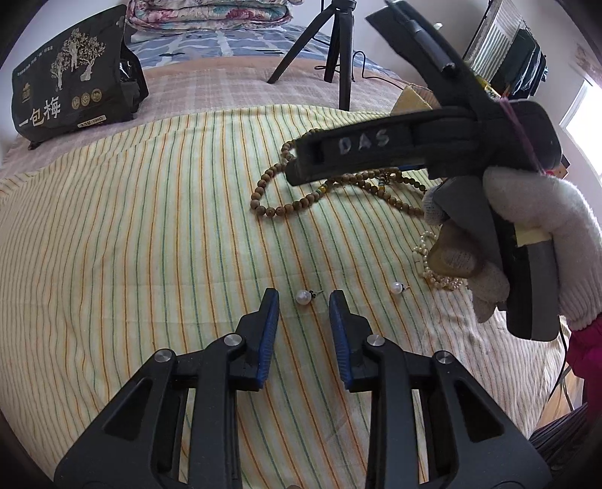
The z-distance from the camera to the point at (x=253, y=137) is 199 millimeters.
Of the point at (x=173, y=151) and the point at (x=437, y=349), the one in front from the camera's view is the point at (x=437, y=349).
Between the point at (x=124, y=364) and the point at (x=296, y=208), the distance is 151 millimeters.
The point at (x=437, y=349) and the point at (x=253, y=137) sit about 233 millimeters from each other.
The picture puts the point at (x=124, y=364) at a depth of 84 millimeters.
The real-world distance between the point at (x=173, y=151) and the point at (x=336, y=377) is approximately 209 millimeters.
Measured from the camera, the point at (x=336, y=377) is 110 millimeters away.
